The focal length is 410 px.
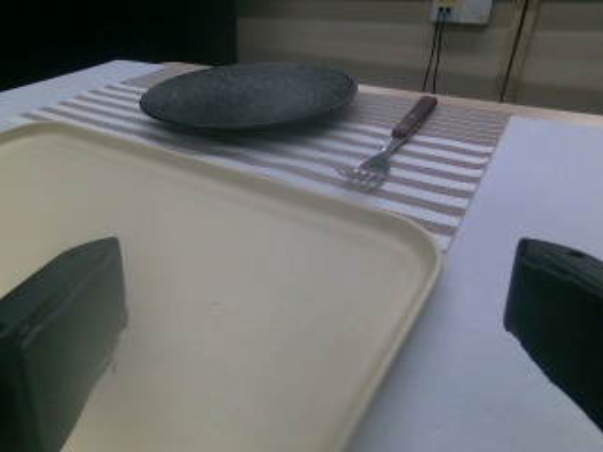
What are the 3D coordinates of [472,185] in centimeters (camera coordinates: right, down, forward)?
(11.0, -2.6, 27.2)

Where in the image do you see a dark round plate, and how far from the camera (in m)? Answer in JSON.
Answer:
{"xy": [249, 91], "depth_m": 0.435}

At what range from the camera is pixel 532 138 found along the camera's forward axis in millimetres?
335

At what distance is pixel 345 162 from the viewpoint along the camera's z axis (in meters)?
0.304

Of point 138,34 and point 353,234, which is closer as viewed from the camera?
point 353,234

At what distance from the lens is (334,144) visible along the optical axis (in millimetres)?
333

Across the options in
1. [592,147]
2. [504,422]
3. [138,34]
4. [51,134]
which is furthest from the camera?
[138,34]

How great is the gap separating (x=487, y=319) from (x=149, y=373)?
0.457 ft

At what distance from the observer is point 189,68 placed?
1.860 feet

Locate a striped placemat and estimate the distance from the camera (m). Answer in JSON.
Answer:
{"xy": [445, 174], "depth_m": 0.286}

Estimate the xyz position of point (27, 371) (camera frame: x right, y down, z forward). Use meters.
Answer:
(-0.039, 0.021, 0.056)

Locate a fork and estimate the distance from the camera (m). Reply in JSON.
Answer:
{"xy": [394, 142], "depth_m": 0.329}

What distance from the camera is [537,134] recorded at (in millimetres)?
339

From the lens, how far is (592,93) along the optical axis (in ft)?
4.176

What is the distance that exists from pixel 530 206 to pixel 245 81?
323 millimetres

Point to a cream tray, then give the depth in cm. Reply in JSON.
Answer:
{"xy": [162, 274], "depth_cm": 20.1}

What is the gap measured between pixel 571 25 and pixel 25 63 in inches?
56.31

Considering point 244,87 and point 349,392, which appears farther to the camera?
point 244,87

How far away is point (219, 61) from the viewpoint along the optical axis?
134.9cm

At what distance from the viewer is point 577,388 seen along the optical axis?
3.05 inches

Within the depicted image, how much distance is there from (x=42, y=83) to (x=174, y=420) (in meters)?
0.559
